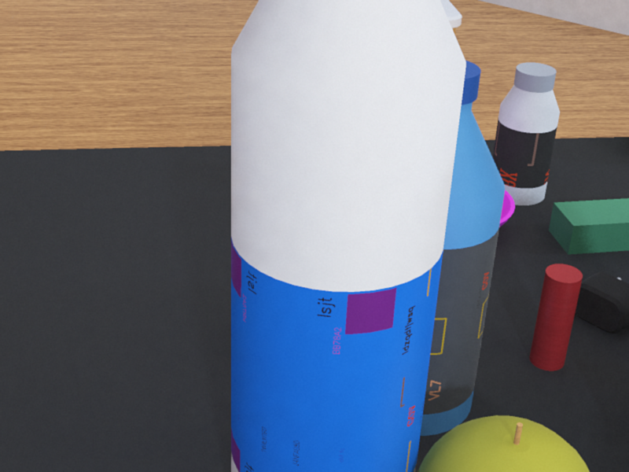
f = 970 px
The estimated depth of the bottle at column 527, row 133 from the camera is 74.1 centimeters.
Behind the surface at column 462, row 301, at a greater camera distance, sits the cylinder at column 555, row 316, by 7.6 centimeters.
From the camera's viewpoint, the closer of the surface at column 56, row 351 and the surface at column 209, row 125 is the surface at column 56, row 351.
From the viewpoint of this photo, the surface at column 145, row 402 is 54.4 centimeters away.
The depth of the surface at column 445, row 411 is 52.5 centimeters.
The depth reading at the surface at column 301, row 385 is 39.1 centimeters.
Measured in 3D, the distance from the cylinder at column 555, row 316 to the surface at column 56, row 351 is 29.6 centimeters.
